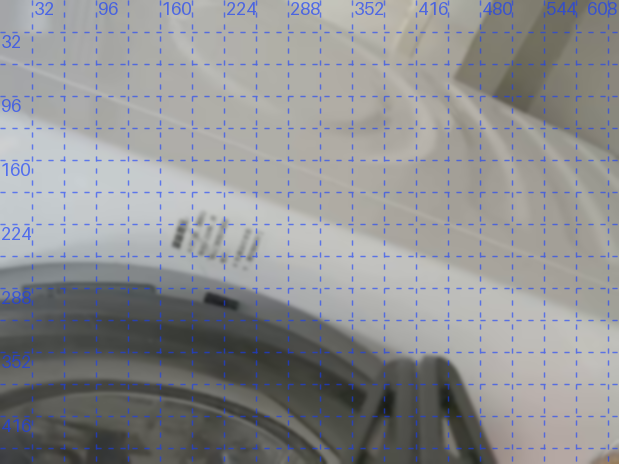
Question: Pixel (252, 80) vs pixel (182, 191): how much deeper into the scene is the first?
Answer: 12.7 cm

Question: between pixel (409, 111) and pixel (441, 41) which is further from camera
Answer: pixel (441, 41)

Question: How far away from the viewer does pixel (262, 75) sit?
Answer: 51.4 cm

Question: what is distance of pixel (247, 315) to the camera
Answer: 37.1 cm

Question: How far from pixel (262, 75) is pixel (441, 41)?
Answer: 83.0 cm

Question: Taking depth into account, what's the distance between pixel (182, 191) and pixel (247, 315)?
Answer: 8.1 cm

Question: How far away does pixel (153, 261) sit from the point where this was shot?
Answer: 39.4 cm

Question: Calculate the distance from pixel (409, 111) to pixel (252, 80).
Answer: 16.2 cm

